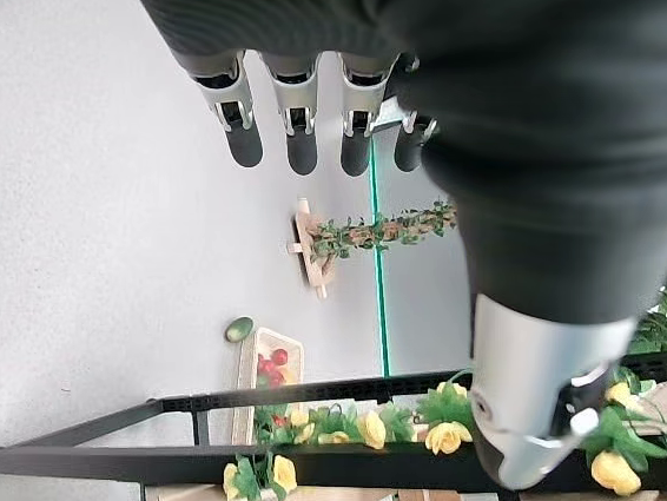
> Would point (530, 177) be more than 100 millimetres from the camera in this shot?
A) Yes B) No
B
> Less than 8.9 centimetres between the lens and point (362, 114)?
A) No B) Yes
A
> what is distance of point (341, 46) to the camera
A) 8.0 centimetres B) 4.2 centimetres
A
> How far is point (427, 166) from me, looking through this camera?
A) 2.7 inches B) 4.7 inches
A
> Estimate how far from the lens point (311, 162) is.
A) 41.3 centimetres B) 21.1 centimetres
B
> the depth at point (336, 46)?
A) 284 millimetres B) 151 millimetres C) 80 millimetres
C
